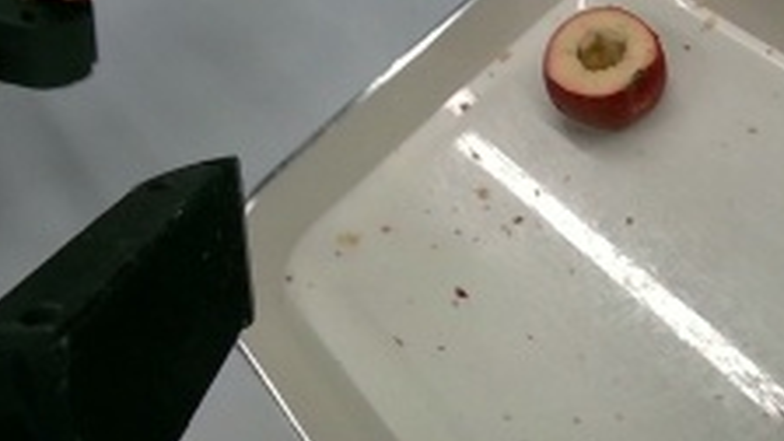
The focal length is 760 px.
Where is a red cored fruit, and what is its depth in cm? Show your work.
Location: (607, 57)
Edges: (544, 68), (666, 68)
Apparent size = 666 − 544 = 122 px
Physical size ≈ 2.9 cm
Depth = focal length × physical size ÷ apparent size = 760 × 2.9 ÷ 122 = 18.1 cm
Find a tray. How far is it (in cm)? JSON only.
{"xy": [575, 351], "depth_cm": 16.5}
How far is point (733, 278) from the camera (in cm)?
16.4
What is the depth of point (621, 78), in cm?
17.6
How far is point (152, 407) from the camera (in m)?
0.07
